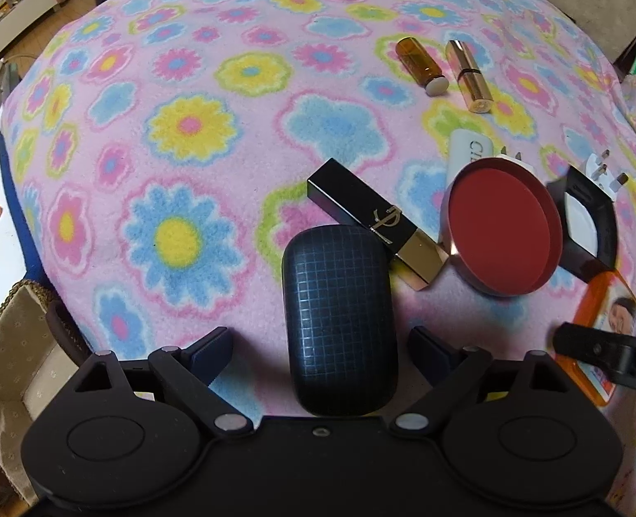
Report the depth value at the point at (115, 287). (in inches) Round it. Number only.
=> 6
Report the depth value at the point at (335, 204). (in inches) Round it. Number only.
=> 6
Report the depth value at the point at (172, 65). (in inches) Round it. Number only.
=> 8
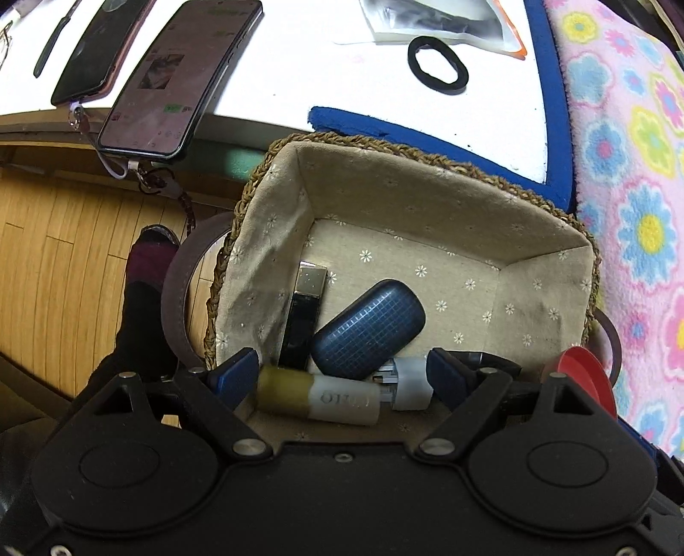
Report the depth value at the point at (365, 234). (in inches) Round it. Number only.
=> 10
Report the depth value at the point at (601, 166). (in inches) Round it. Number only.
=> 8
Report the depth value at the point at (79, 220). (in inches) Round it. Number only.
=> 17
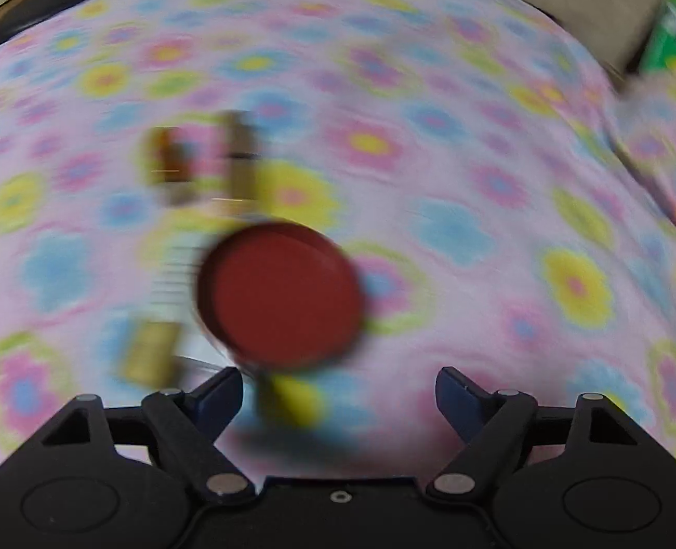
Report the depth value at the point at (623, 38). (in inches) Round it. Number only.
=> 18
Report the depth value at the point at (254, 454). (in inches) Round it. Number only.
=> 6
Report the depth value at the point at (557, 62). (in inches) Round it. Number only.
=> 15
